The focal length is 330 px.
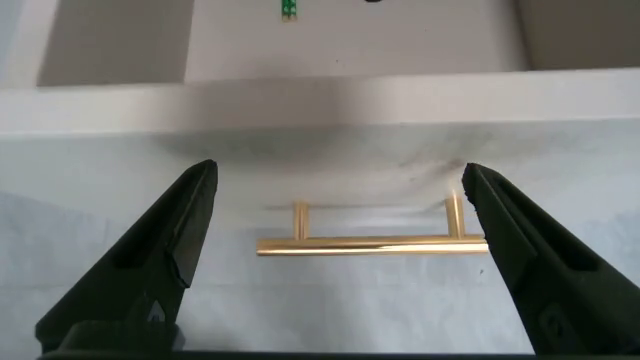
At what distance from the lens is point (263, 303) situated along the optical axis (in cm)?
65.6

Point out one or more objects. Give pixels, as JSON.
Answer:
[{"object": "gold handle", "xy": [370, 243]}, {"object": "green utensil", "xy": [288, 8]}]

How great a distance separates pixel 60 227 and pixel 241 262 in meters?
0.449

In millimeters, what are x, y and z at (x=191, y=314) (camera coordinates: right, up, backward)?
(-260, -274, -661)

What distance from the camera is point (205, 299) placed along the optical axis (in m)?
0.667

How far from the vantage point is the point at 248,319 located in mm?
653

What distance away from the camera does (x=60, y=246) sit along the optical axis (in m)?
0.732

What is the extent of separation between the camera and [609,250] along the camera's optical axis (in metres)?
0.638

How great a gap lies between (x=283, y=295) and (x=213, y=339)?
0.164m

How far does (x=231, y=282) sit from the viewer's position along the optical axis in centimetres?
67.1

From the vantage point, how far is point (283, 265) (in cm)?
65.8

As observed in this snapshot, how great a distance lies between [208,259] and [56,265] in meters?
0.358

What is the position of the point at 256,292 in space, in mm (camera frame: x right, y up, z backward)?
(-127, -229, -661)

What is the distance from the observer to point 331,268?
25.41 inches
